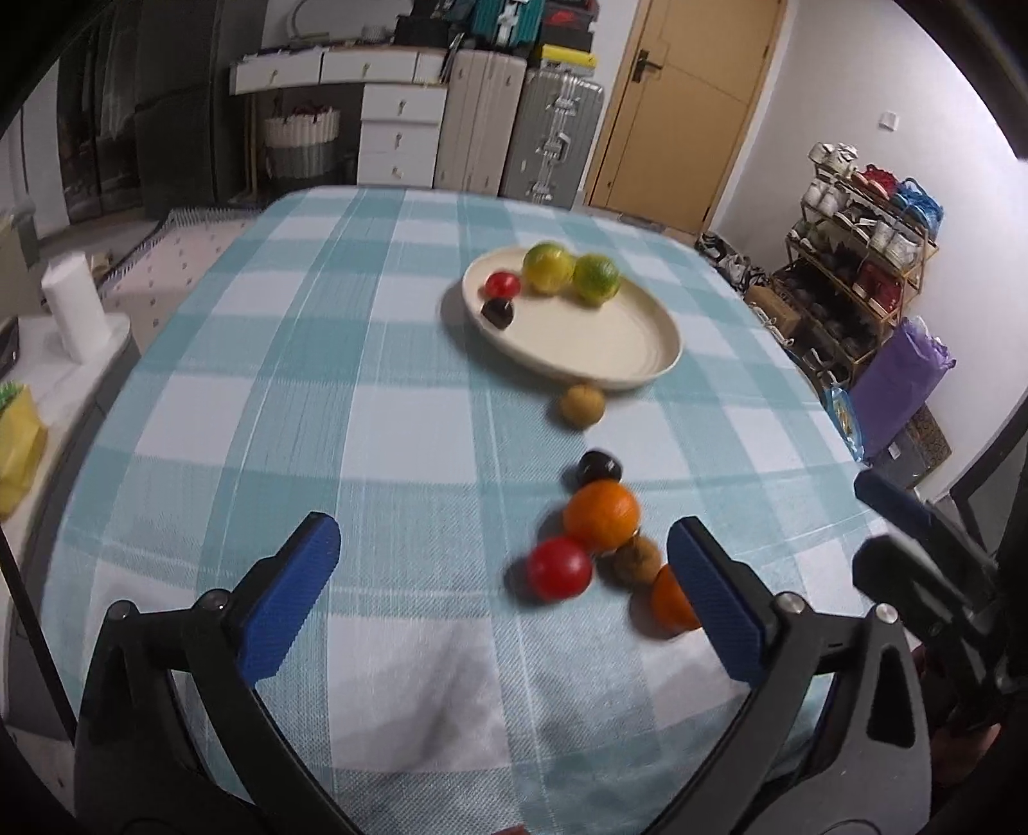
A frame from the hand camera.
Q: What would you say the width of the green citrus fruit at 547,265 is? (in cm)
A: 5.3
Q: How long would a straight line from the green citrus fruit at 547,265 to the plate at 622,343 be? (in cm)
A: 10.8
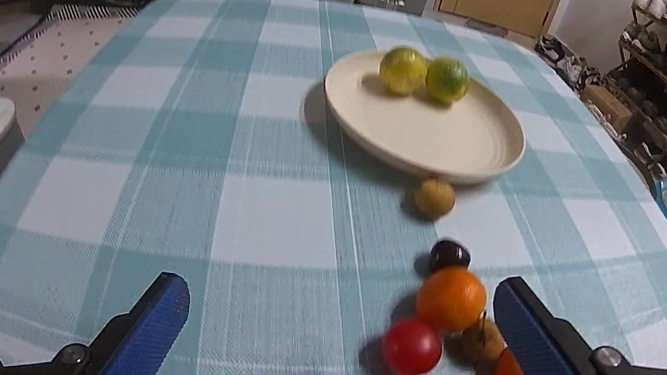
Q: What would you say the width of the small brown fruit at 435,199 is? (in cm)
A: 3.2
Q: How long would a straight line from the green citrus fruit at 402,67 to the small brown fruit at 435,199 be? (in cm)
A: 16.9
